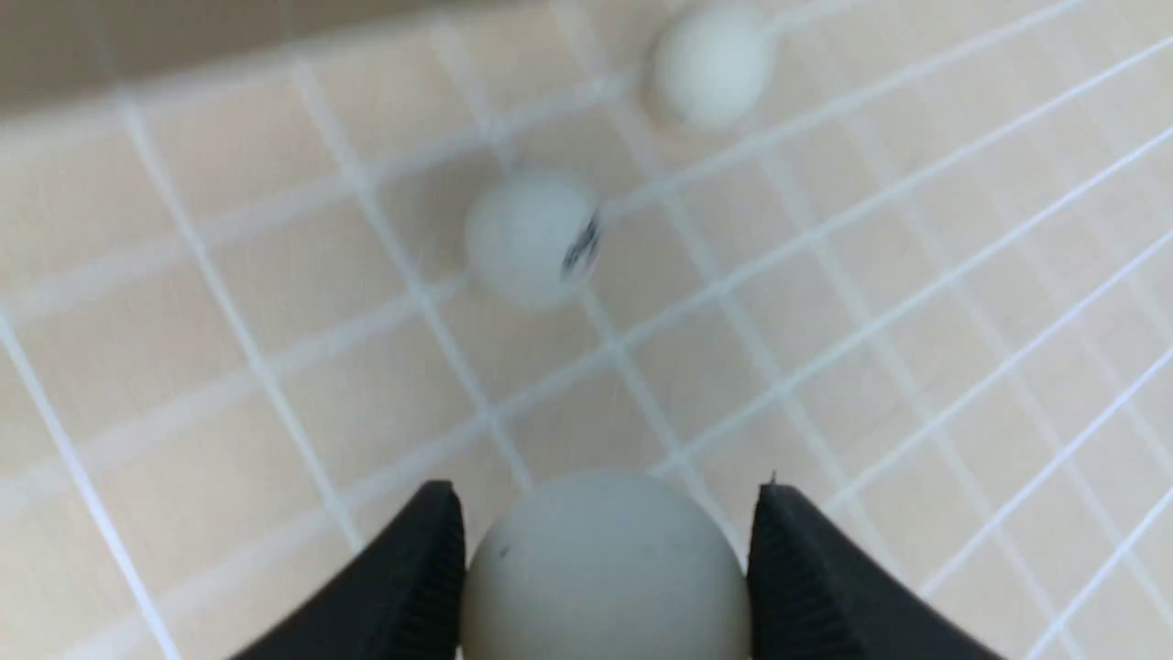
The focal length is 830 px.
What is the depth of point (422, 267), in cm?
24.4
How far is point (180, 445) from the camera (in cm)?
20.9
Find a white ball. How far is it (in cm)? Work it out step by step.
Pixel: (605, 571)
Edges: (471, 565), (739, 565)
Apparent size = 739 - 471 = 268 px
True size: about 3.6 cm
Depth = focal length * true size / apparent size = 830 * 3.6 / 268 = 11.1 cm
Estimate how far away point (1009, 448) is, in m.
0.309
